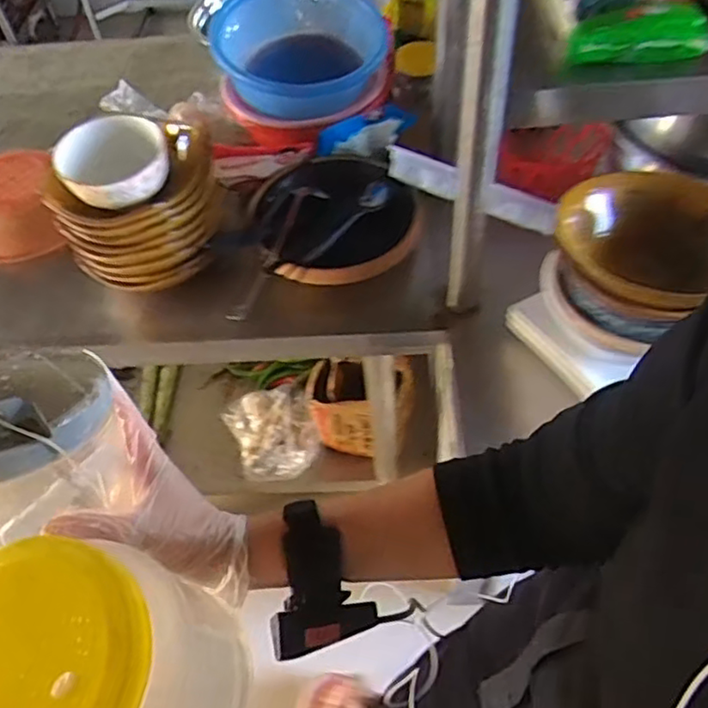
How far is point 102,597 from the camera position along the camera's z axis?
30.0 cm

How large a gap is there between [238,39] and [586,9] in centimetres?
67.0

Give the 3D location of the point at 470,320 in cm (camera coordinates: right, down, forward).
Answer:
(14.5, -4.3, 81.5)

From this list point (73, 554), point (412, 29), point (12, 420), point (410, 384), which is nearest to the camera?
point (73, 554)

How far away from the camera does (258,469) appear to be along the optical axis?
133.7cm

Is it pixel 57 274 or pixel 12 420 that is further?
pixel 57 274

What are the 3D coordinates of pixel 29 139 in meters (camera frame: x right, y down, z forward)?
(-0.568, -0.375, 1.129)

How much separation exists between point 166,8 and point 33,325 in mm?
1955

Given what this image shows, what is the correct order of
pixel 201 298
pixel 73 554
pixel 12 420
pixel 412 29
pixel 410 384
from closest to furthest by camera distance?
1. pixel 73 554
2. pixel 12 420
3. pixel 201 298
4. pixel 412 29
5. pixel 410 384

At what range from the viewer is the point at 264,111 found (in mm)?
970

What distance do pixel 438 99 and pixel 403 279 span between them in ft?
0.963

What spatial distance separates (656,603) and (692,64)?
0.529m

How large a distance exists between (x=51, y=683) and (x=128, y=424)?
0.188 meters

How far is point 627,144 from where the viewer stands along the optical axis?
0.813m

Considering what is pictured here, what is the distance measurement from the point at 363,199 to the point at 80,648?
72.5cm

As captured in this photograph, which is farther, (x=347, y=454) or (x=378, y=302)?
(x=347, y=454)

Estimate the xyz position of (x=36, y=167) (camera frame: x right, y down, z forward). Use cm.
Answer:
(-47.1, -27.6, 95.8)

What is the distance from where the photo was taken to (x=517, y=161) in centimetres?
89.5

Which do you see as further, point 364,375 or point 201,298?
point 364,375

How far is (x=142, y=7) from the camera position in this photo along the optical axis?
2238 mm

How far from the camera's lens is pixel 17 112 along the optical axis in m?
1.115

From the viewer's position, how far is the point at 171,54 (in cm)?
119.8

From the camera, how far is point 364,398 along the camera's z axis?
123.8cm
